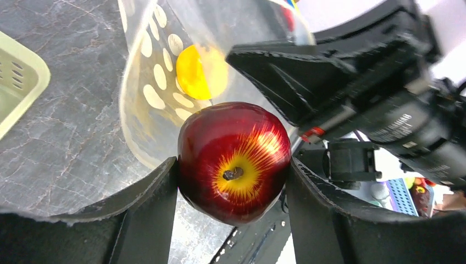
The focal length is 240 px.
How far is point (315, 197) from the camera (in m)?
0.09
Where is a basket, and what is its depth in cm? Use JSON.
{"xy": [25, 72], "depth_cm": 18.3}
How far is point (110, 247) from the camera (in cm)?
6.1
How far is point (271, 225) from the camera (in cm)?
42.8
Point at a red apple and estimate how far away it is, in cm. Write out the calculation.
Position in the image: (235, 150)
Endpoints: (217, 219), (245, 103)
Span in pixels = √((245 − 217)² + (219 − 103)²) = 119 px
True span ≈ 6.2 cm
Distance from the camera = focal length × true span ÷ span in pixels = 240 × 6.2 ÷ 119 = 12.5 cm
